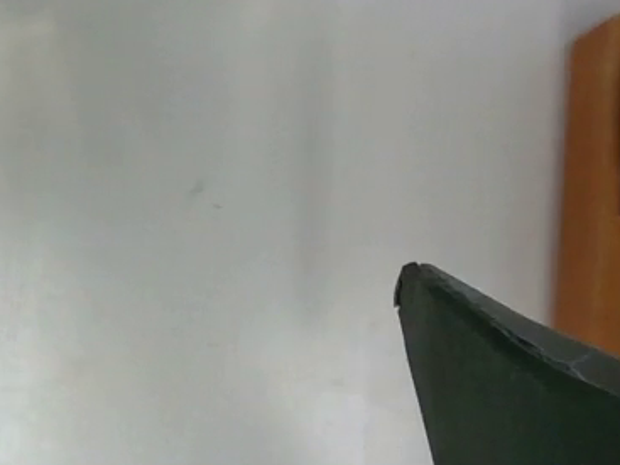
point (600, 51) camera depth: 33.1 cm
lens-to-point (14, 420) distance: 33.8 cm
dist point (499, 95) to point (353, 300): 11.9 cm
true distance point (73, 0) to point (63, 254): 12.5 cm
